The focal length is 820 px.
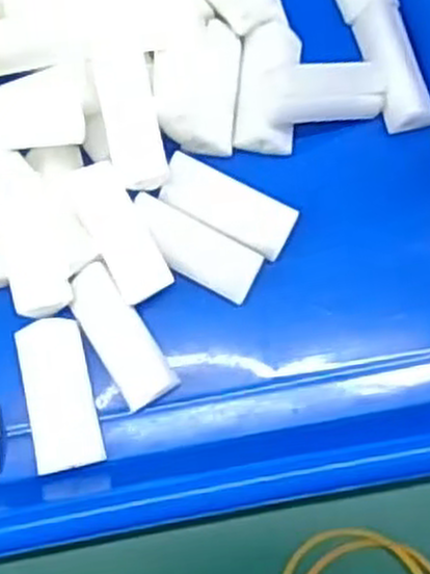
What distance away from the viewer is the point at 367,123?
0.969 feet

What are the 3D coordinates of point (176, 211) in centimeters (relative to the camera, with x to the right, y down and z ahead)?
(-1.3, -2.5, 26.9)

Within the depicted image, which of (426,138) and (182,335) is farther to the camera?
(426,138)

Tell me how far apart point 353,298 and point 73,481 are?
4.26 inches

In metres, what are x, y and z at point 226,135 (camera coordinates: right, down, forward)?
(0.004, -0.053, 0.284)

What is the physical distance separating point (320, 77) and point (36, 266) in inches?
4.82

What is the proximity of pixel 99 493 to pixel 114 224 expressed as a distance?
0.277 ft

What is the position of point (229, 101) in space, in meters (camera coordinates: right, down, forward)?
(0.005, -0.065, 0.287)

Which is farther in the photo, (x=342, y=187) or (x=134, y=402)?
(x=342, y=187)

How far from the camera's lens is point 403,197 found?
0.944ft

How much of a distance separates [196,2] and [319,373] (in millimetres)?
137

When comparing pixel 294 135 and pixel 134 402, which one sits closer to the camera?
pixel 134 402

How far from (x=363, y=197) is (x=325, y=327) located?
4.8 cm

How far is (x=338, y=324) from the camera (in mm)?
275

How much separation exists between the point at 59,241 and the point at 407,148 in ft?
0.42

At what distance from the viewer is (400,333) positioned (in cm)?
27.5

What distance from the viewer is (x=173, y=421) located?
0.864 feet

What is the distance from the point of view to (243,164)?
0.29 meters

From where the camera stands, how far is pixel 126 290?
0.26 metres

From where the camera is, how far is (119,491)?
0.854ft

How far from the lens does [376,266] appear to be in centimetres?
28.0
